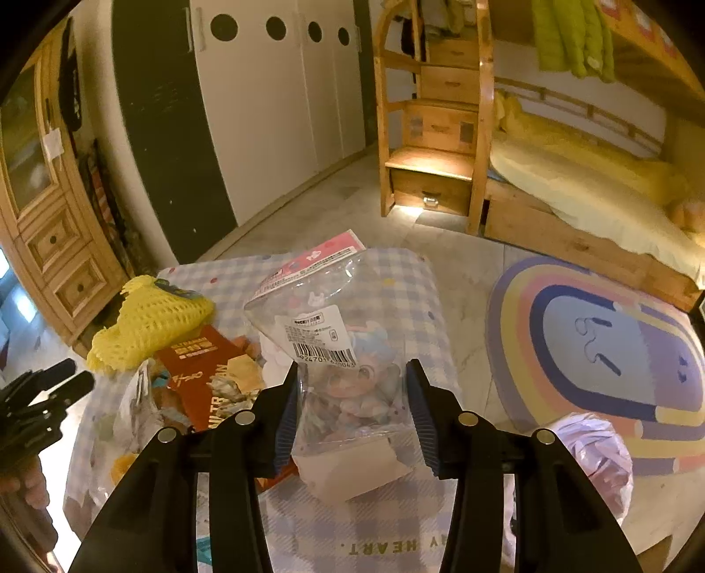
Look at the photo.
Input: How far away from the viewer does point 366,160 sit? Report lengths in metres. Answer in a sentence.
Output: The depth is 2.095 m.
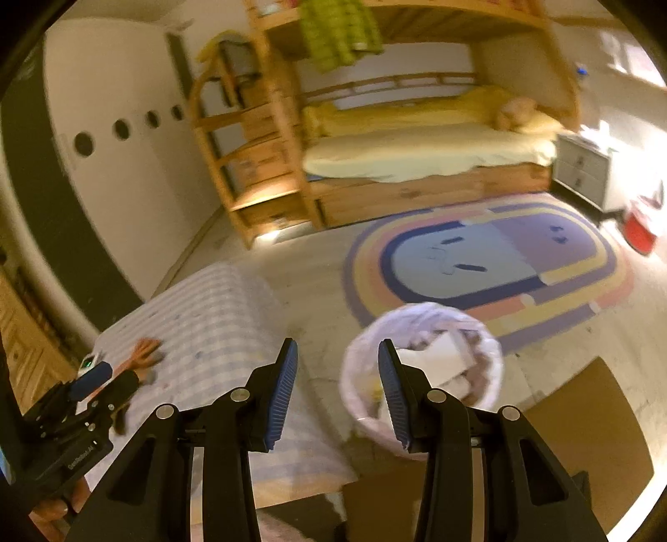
Input: How far away from the viewer does point 512,214 sit? Report lengths in metres. Answer in a sentence.
Output: The depth is 1.082 m.
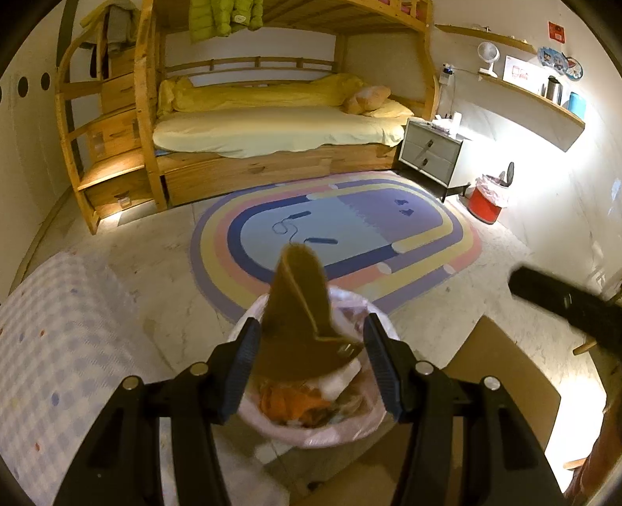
Input: How far away from the viewer does point 300,162 sit? Report lengths in metres. Answer in a sentence.
Output: The depth is 1.276 m.
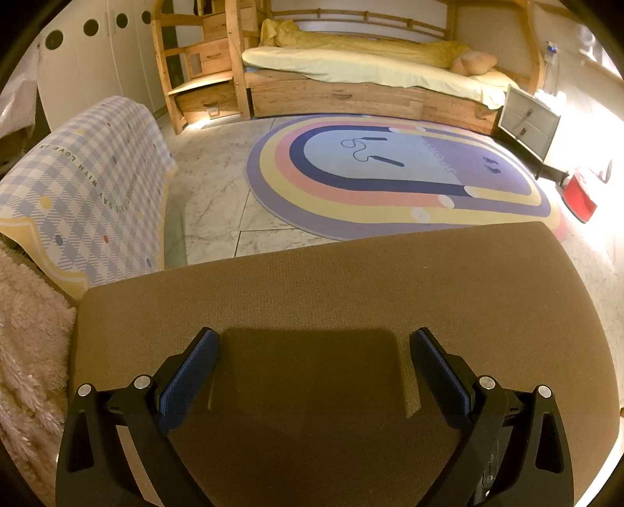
Input: How far away from the viewer does point 137,364 sit? Report lengths in metres. Answer in a sentence.
Output: The depth is 0.097 m.
